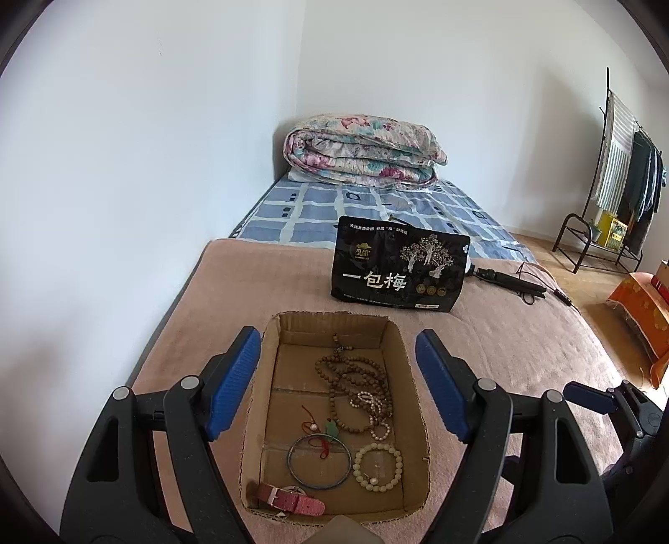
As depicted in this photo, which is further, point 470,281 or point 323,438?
point 470,281

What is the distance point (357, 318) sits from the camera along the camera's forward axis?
350 mm

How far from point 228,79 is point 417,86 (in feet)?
4.151

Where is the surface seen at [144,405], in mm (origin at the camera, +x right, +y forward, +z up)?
(-66, 61, -49)

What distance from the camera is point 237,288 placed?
0.460 metres

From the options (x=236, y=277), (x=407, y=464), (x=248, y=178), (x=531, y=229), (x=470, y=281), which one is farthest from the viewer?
(x=531, y=229)

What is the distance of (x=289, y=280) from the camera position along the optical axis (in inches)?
19.71

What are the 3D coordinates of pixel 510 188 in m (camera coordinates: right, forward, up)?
(1.324, 1.567, 0.573)

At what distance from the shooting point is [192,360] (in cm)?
31.6

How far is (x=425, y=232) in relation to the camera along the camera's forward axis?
0.410 m

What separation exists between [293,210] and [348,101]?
95.4 cm

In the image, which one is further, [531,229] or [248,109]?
[531,229]

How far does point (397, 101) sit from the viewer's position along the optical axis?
1.318 meters

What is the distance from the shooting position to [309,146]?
1.058 m

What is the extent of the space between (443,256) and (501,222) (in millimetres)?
1753

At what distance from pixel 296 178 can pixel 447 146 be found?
1.046m

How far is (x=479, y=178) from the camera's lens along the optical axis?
1.554 meters
